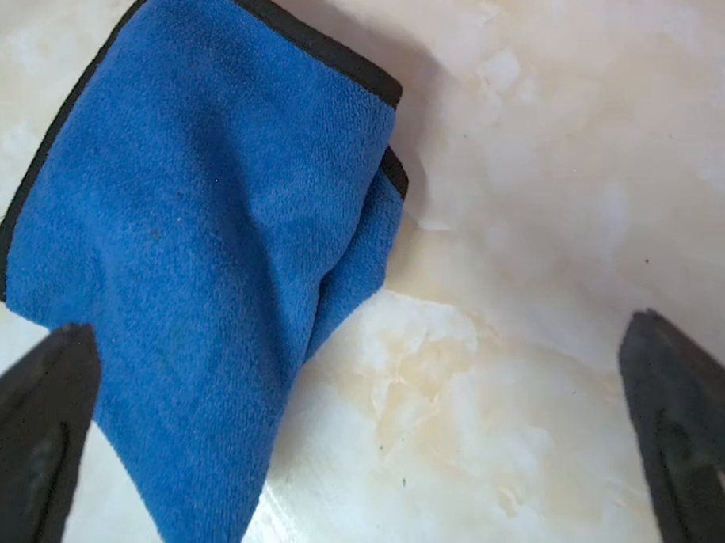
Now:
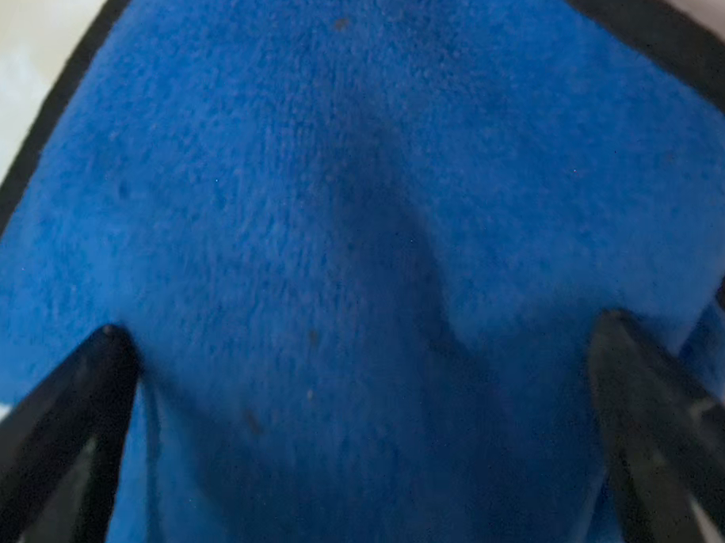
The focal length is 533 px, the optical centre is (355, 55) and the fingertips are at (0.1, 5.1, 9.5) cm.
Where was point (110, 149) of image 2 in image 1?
[89, 136]
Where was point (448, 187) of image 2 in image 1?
[248, 138]
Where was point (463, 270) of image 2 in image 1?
[255, 176]
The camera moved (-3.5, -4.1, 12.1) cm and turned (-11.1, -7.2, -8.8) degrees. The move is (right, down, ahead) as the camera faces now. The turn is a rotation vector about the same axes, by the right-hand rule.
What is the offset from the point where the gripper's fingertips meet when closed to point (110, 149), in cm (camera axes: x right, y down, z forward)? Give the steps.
Same point in image 1: (89, 136)
Lens distortion: small
With the camera's turn undone = (89, 136) rotated by (11.1, 7.2, 8.8) degrees = (168, -3)
Disparity in y = -3 − 149 = -152 px
Pixels from centre = -3 − 55 = -58 px
Depth = (focal length × move down − pixels from centre × move ahead) / disparity = (533 × (-4.1) − (-58) × 12.1) / (-152) = (-2185.3 − (-701.8)) / (-152) = -1483.5 / (-152) = 9.8 cm
Right of the camera = (x − centre x) × depth / focal length = (110 − 355) × 9.8 / 533 = -4.5 cm
Down from the camera = (y − centre y) × depth / focal length = (149 − 55) × 9.8 / 533 = 1.7 cm
Offset = (right, down, depth) − fingertips = (-4.5, 1.7, 9.8) − (0.1, 5.1, 9.5) = (-4.6, -3.4, 0.3) cm
Between the fingers? no
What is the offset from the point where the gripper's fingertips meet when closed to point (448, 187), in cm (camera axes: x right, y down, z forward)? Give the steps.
Same point in image 1: (248, 138)
Lens distortion: small
With the camera's turn undone = (248, 138) rotated by (11.1, 7.2, 8.8) degrees = (314, 22)
Disparity in y = 22 − 187 = -165 px
Pixels from centre = 22 − 55 = -33 px
Depth = (focal length × move down − pixels from centre × move ahead) / disparity = (533 × (-4.1) − (-33) × 12.1) / (-165) = (-2185.3 − (-399.3)) / (-165) = -1786 / (-165) = 10.8 cm
Right of the camera ≈ 1.9 cm
Down from the camera ≈ 2.5 cm
Offset = (right, down, depth) − fingertips = (1.9, 2.5, 10.8) − (0.1, 5.1, 9.5) = (1.8, -2.6, 1.3) cm
Between the fingers? no
